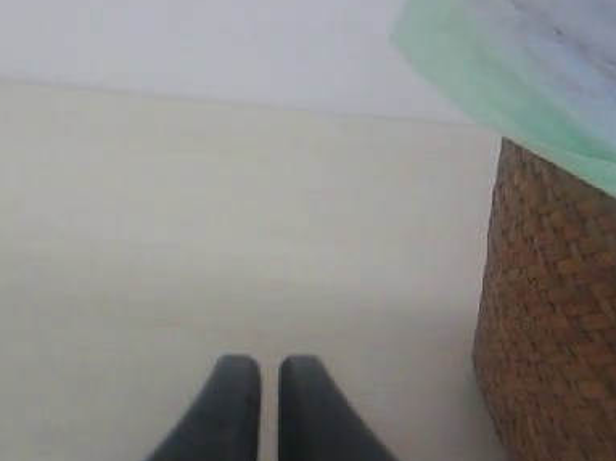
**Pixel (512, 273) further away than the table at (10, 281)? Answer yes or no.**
no

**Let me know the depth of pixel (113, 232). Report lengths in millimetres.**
The camera is 489 millimetres from pixel (113, 232).

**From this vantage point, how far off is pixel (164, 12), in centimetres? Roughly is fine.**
The camera is 63 centimetres from pixel (164, 12).

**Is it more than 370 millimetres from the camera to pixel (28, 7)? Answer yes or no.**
yes

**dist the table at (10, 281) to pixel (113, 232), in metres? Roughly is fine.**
Estimated: 0.07 metres.

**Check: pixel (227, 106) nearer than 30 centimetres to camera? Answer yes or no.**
no

